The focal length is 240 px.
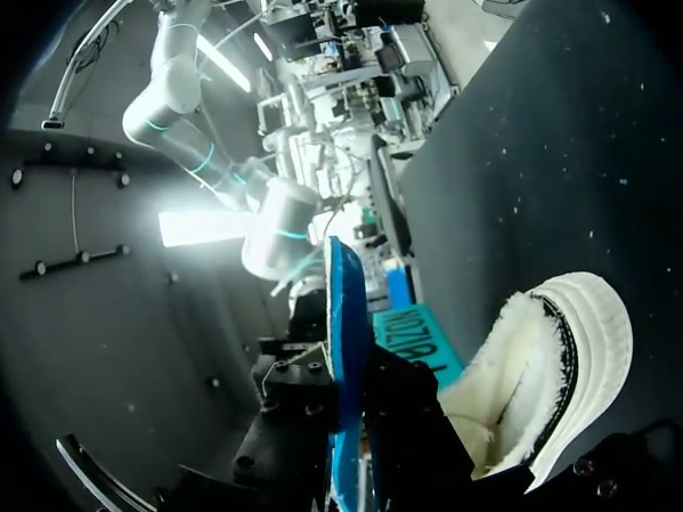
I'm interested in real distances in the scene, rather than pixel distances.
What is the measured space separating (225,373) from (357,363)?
3644mm

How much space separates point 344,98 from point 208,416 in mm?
4695

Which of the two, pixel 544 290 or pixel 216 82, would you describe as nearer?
pixel 544 290

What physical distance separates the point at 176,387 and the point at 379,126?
435.0 cm

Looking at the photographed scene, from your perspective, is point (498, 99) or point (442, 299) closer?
point (498, 99)

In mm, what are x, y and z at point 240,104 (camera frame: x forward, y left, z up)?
(3889, 2092, 3083)

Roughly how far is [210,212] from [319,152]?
1253mm

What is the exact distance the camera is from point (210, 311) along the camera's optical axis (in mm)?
2894

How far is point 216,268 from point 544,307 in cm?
360.2

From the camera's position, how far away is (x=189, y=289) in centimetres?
259.1

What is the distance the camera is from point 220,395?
8.698 ft

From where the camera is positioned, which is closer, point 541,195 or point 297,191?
point 541,195

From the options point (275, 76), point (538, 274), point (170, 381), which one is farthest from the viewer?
point (275, 76)

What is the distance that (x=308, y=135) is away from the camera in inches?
67.84

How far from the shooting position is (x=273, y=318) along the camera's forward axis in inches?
171.88

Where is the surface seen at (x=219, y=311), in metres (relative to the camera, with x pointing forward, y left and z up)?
(3.059, 1.740, -0.791)

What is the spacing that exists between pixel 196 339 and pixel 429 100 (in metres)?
3.618

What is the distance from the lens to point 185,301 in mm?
2481

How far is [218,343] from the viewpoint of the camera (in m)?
2.906

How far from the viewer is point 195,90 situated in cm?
34.8

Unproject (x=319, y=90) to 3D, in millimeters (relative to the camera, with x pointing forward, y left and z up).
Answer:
(1810, 208, 1498)

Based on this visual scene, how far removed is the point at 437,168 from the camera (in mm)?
295

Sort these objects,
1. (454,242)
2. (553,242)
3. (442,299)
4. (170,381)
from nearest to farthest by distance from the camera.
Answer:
(553,242), (454,242), (442,299), (170,381)
